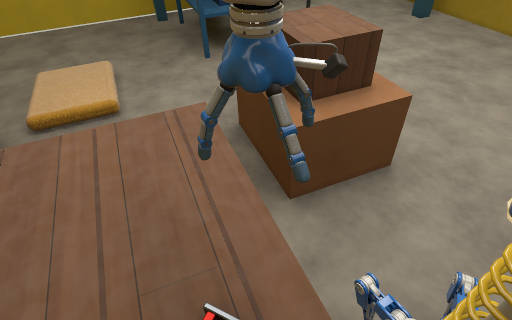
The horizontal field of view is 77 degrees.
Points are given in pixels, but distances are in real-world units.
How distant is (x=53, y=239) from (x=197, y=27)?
3.521m

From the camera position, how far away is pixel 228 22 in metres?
3.804

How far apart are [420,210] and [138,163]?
1.374m

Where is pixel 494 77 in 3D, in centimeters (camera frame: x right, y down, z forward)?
(190.1, -65.8, 257.6)

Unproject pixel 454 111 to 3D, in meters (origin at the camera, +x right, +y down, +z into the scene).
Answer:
(1.370, -0.335, 2.230)

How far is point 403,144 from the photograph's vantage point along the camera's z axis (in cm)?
197.6

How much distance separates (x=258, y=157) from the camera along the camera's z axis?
193.0 centimetres

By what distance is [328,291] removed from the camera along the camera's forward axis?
1290 mm

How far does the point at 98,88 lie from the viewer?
94.77 inches

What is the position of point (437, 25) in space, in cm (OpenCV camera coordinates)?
(196.3, -145.5, 349.6)

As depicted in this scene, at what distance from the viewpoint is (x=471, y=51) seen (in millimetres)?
2962

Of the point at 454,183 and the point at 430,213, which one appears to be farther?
the point at 454,183

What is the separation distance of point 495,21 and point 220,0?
2.786m

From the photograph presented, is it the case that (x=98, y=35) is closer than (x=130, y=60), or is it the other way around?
(x=130, y=60)

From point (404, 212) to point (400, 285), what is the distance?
1.315ft

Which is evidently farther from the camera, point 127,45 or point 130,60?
point 127,45

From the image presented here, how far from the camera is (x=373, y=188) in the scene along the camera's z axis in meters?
1.707

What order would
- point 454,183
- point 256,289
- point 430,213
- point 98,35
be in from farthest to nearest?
point 98,35 → point 454,183 → point 430,213 → point 256,289

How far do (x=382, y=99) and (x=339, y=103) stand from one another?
0.208 metres

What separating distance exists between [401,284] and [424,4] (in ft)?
11.283

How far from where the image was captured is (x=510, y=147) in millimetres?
1921

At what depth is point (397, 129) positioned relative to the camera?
1662 millimetres

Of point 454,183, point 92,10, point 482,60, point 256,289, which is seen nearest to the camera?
point 256,289
